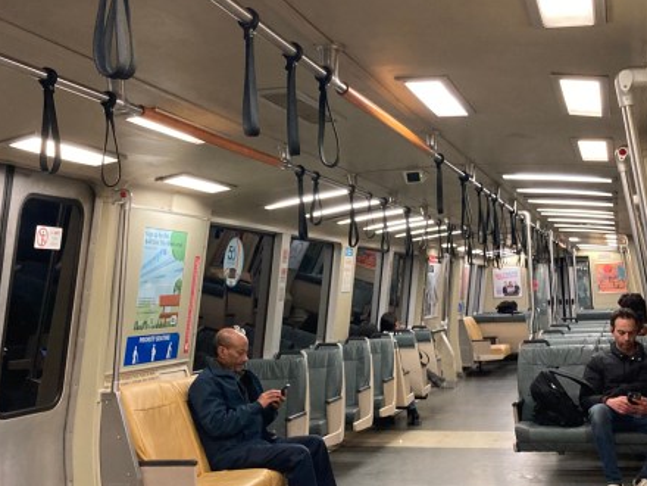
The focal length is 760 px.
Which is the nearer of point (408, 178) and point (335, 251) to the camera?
point (408, 178)

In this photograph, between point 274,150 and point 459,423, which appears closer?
point 274,150

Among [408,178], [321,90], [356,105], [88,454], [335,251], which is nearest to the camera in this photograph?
[321,90]

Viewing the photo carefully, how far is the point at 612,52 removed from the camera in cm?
353

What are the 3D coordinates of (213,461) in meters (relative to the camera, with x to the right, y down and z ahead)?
(-0.78, 1.56, 5.50)

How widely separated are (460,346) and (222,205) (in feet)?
32.3

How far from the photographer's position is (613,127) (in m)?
5.31

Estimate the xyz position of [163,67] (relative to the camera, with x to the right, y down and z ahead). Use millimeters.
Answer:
(-740, -816, 3501)

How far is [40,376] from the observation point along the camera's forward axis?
5272 millimetres

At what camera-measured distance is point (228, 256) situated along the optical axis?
793cm

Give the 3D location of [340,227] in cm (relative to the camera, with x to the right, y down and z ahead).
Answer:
(22, -20, 969)

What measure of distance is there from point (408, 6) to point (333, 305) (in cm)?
740

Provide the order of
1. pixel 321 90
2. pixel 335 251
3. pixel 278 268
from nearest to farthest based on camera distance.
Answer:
1. pixel 321 90
2. pixel 278 268
3. pixel 335 251

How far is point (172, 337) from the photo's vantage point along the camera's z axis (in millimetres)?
6212

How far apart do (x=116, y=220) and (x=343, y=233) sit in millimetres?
4866

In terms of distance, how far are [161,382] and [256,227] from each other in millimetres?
2461

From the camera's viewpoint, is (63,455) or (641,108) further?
(63,455)

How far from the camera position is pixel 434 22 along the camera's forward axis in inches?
122

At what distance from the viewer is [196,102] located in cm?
411

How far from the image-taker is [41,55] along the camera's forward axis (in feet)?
10.6

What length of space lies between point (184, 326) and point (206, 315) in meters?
1.44

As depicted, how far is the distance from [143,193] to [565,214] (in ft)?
25.4

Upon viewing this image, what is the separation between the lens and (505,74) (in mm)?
3869
